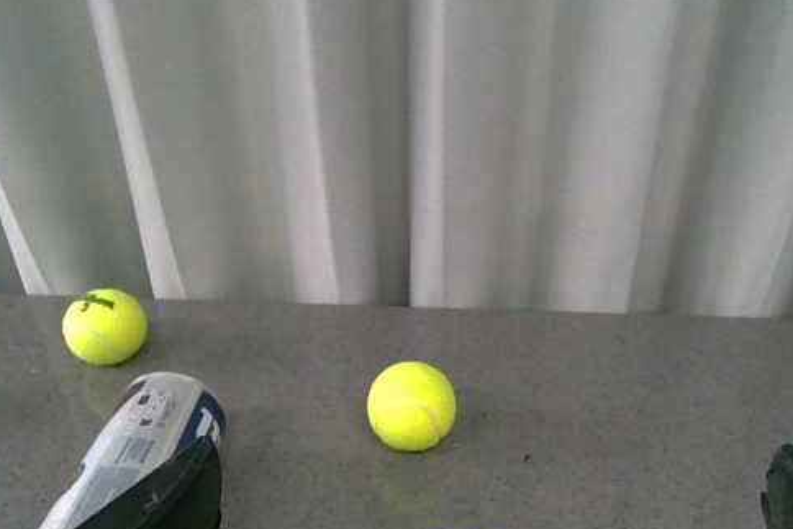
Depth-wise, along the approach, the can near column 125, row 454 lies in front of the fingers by 22.5 centimetres.
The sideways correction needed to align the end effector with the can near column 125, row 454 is 19.5 centimetres left.
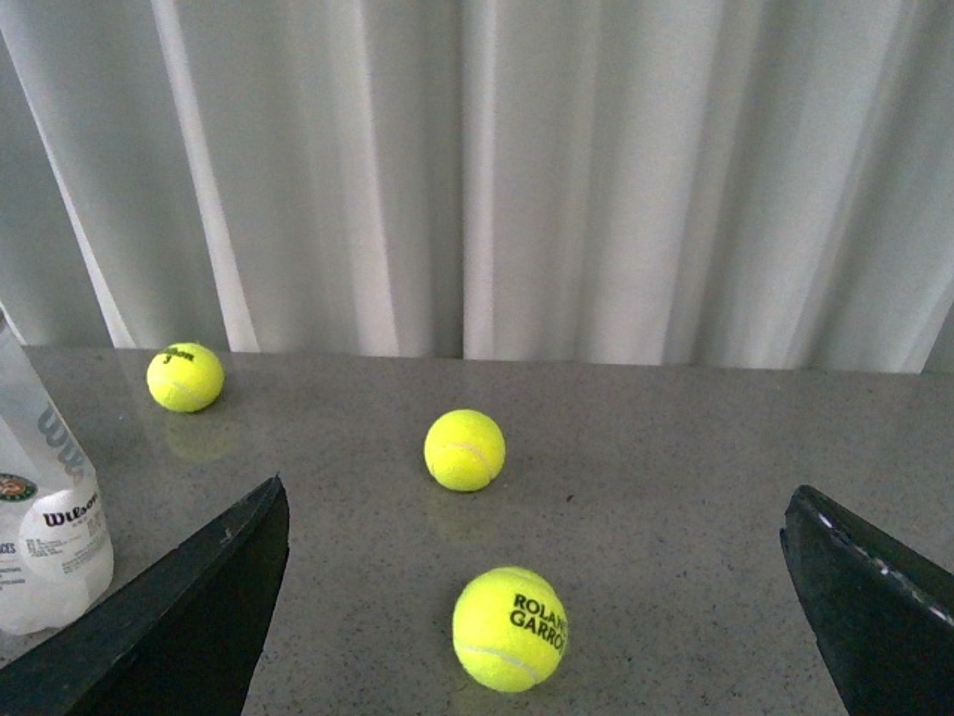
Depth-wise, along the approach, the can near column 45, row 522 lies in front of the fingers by 17.3 centimetres.
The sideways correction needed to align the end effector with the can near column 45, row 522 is 26.0 centimetres left.
